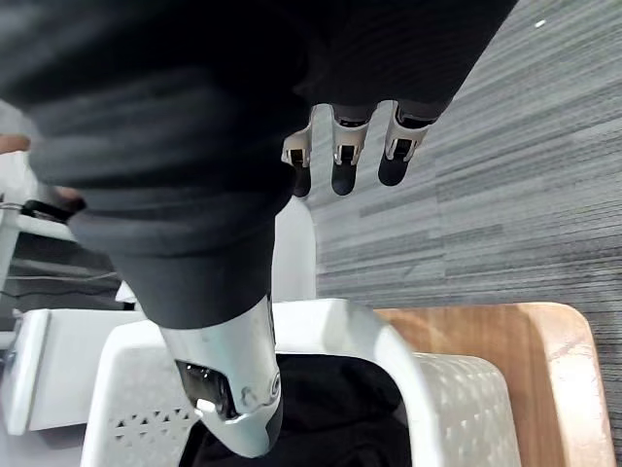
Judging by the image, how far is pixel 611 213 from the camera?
448 millimetres

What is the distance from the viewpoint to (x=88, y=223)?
0.163 ft

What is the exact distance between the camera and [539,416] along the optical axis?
14.5cm

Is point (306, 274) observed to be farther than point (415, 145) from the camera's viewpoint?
Yes

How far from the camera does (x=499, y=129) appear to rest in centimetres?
58.6

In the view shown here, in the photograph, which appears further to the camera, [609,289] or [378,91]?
[609,289]

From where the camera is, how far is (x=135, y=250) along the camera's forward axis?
51mm

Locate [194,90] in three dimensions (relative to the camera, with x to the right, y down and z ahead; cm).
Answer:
(-1.5, -2.1, 4.0)

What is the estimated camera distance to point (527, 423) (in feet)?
0.49

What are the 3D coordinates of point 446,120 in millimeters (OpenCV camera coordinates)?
(329, -285, 670)

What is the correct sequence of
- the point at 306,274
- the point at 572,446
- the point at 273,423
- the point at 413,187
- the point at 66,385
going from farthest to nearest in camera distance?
the point at 306,274, the point at 413,187, the point at 66,385, the point at 572,446, the point at 273,423

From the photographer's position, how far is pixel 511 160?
55.9 cm

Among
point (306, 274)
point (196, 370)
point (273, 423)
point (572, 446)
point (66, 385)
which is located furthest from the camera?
point (306, 274)

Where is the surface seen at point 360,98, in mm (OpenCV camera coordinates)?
(14, -35, 71)

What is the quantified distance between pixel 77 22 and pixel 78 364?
1.678 ft

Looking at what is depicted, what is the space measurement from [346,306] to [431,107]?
7.9cm

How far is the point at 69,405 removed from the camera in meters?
0.39

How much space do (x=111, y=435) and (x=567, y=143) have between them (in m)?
0.74

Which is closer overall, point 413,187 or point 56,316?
point 56,316

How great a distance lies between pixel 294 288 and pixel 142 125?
2.571 feet

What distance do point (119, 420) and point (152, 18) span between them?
10.87 inches

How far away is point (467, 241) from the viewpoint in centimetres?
58.4

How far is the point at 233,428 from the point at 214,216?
2.22 inches
